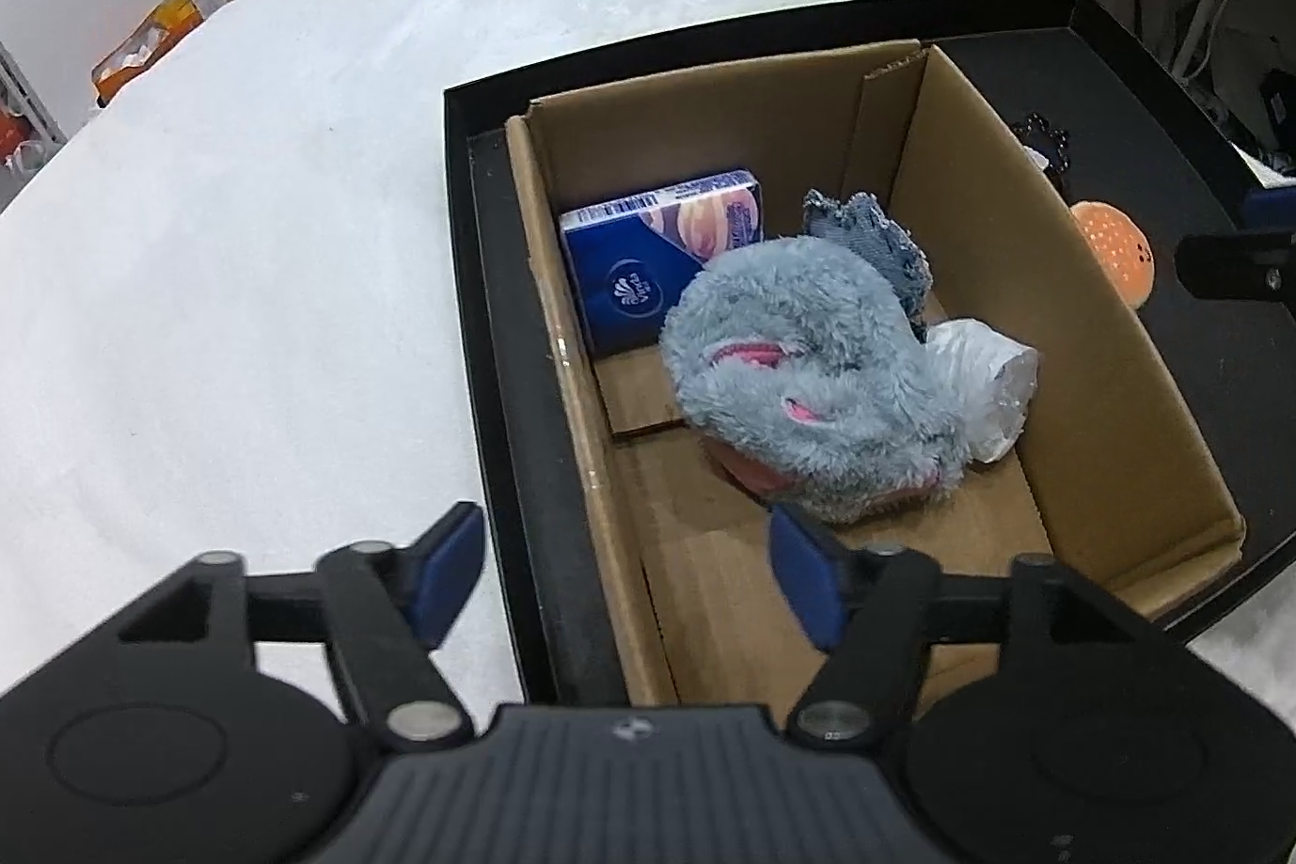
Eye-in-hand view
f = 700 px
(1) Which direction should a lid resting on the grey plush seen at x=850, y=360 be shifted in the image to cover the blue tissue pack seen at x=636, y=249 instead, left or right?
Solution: left
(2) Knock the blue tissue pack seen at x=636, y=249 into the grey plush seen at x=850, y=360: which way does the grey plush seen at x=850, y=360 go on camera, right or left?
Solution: right
